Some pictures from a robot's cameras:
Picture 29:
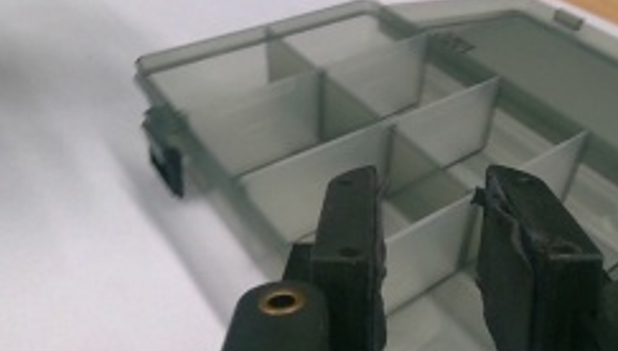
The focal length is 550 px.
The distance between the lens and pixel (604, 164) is 8.0 inches.
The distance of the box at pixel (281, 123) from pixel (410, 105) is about 3.1 inches.
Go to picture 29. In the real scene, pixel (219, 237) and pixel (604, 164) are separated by 6.1 inches, point to point.
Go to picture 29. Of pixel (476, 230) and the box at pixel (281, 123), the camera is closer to pixel (476, 230).
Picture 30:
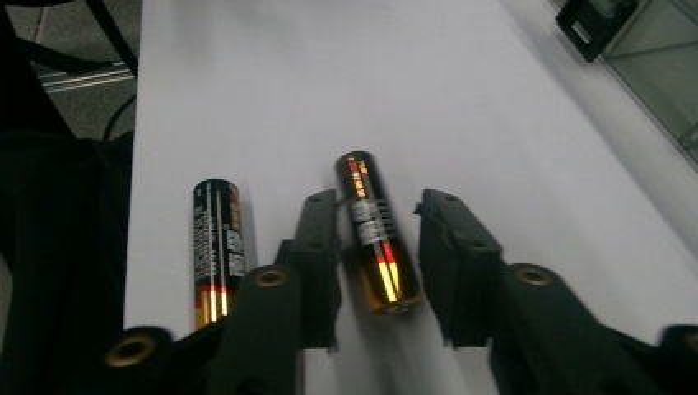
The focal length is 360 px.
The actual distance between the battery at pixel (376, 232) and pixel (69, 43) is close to 58.1 inches.
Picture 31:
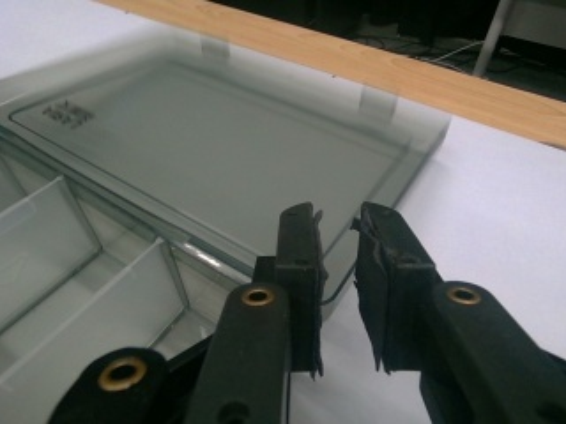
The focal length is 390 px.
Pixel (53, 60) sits 10.9 inches from the camera.
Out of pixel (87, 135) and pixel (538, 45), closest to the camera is pixel (87, 135).
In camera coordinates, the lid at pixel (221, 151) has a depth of 8.0 inches.
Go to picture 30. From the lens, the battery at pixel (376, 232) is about 3.6 inches away.
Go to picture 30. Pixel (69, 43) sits 45.0 inches from the camera.
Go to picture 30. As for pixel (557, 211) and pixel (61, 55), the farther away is pixel (61, 55).
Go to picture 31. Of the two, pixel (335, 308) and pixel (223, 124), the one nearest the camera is pixel (335, 308).
